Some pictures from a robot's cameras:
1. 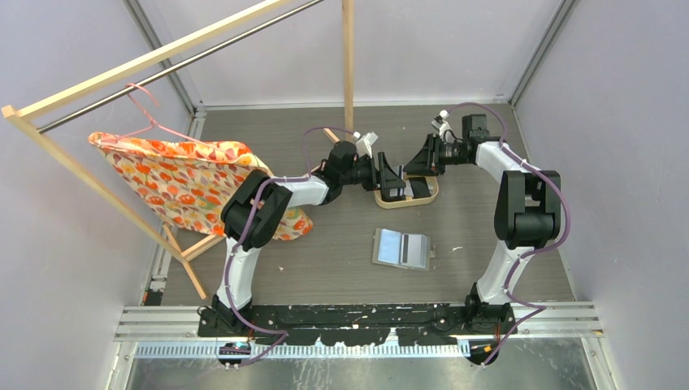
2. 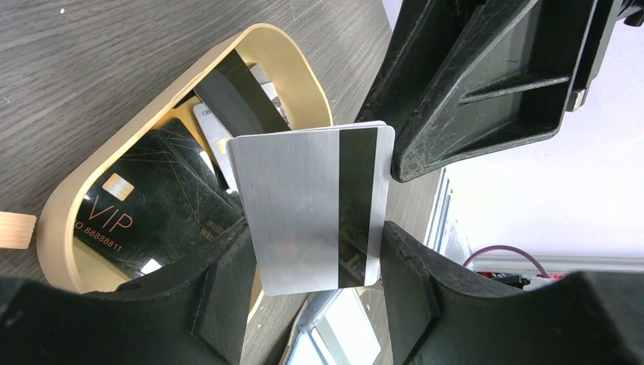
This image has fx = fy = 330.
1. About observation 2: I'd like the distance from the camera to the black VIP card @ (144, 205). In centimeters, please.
15.7 cm.
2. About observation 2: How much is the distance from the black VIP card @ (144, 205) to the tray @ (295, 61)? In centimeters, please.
13.7 cm.
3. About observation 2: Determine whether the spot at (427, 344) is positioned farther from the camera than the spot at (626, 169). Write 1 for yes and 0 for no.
0
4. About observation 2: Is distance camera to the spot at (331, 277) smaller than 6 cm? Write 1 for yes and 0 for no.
0
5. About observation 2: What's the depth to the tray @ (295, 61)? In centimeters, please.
22.8 cm.
